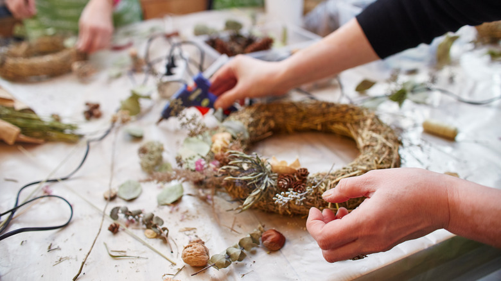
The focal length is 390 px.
what's the gap in depth from the hot glue gun @ x=196, y=93 to the plastic container @ x=280, y=38
I need it in m. -> About 0.315 meters.
The dried flower sprig @ x=235, y=251 and pixel x=19, y=146: distance, in m? -> My estimate is 0.425 meters.
What's the depth of pixel x=428, y=180 in this frame, in m? -> Close to 0.392 meters.
What's the z-distance of the dried flower sprig @ x=235, y=251 from the camera, in m? -> Estimated at 0.446 meters.
Is pixel x=19, y=146 farther from the camera than pixel x=395, y=62, or is it the other way around? -> Pixel x=395, y=62 is the more distant one.
